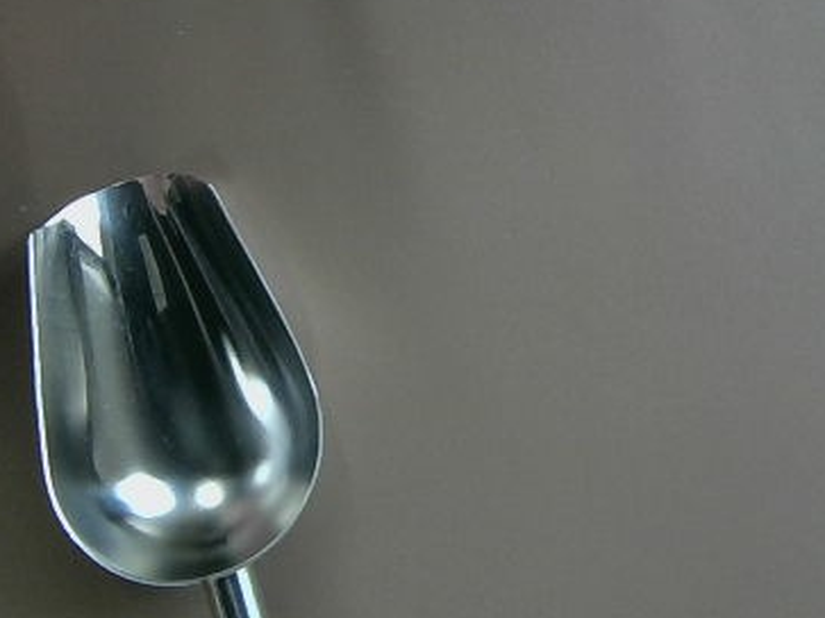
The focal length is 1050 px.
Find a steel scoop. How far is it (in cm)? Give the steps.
Pixel: (180, 405)
Opposite edges: (46, 482), (318, 463)
Apparent size = √((318 − 46)² + (482 − 463)²) = 273 px
True size ≈ 9.4 cm
Distance = focal length × true size / apparent size = 1050 × 9.4 / 273 = 36.2 cm
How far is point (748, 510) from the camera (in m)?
0.424
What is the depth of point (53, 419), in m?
0.372
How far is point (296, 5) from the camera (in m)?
0.409
